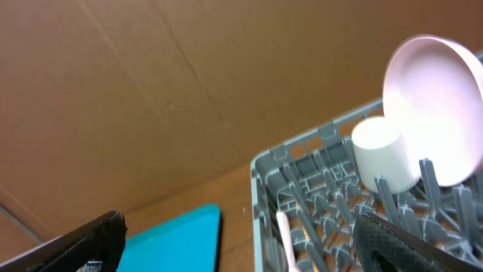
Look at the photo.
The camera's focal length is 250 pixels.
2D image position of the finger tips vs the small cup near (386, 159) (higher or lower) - Lower
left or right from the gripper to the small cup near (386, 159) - Right
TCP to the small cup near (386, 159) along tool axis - 19.1 cm
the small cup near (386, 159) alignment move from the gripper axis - Right: 18.1 cm, down: 8.2 cm
